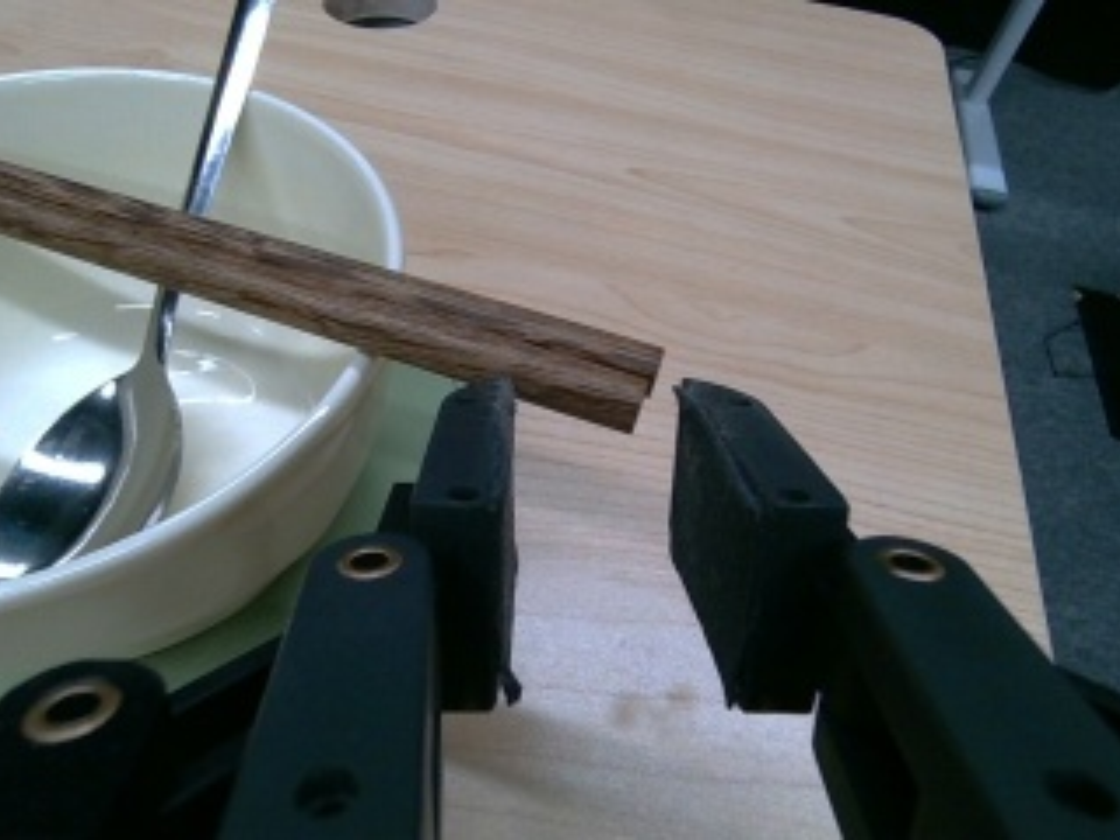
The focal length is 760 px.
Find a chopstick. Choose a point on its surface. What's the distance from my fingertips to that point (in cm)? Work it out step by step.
Where the fingertips would meet: pixel (594, 464), depth ~ 11.2 cm
Chopstick: pixel (418, 323), depth ~ 10.4 cm
Ahead = object depth - fingertip depth = 10.4 - 11.2 = -0.8 cm
Right of the fingertips ~ -2.5 cm
Down from the fingertips ~ -2.0 cm
Distance = sqrt(ahead**2 + right**2 + down**2) = sqrt((-0.8)**2 + (-2.5)**2 + (-2.0)**2) = 3.3 cm
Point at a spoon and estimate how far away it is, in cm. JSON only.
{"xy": [89, 481], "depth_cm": 13.8}
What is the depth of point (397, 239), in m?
0.12
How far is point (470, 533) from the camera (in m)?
0.07
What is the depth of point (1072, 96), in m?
1.67
